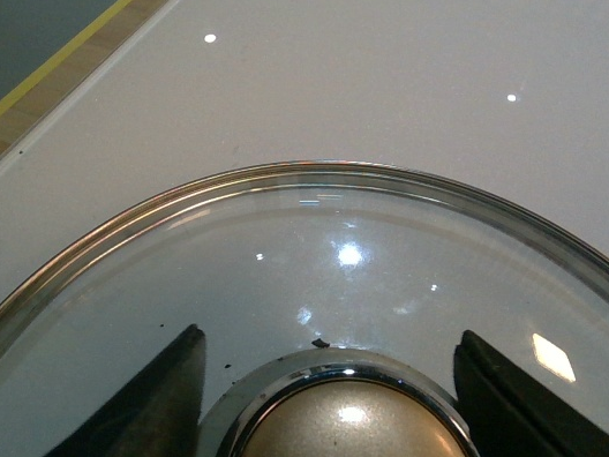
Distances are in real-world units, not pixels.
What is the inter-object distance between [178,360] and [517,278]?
0.434ft

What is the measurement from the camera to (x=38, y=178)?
19.7 centimetres

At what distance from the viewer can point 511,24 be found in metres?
0.268

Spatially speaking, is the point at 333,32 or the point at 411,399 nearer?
the point at 411,399

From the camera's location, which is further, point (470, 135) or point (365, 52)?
point (365, 52)

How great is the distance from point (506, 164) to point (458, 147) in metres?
0.022

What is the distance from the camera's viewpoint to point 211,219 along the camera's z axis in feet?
0.602

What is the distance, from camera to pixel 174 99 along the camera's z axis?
231 mm

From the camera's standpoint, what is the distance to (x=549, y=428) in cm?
7.0

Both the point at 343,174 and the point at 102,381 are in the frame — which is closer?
the point at 102,381

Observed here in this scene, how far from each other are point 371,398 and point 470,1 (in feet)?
0.907

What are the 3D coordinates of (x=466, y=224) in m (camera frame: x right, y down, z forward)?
(0.063, -0.001, 0.183)

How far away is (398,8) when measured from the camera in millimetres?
280

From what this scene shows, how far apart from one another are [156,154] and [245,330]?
0.096 m

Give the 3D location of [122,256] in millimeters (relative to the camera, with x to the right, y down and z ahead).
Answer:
(-69, 11, 172)

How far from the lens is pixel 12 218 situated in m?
0.183

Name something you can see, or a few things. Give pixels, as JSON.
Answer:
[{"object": "glass lid", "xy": [300, 251]}]

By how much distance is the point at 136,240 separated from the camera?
17.5 cm
